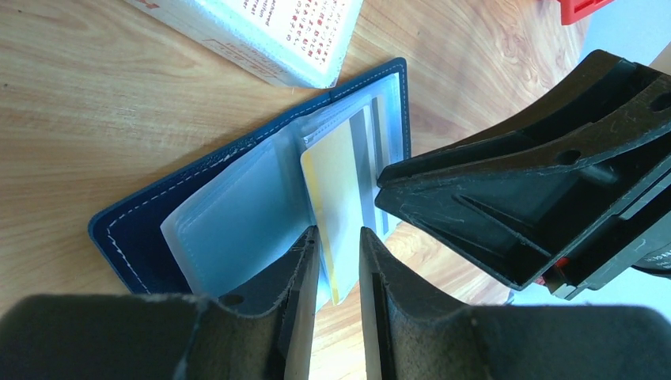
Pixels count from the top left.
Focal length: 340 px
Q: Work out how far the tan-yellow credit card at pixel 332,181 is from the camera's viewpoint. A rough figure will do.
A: Approx. 6 in
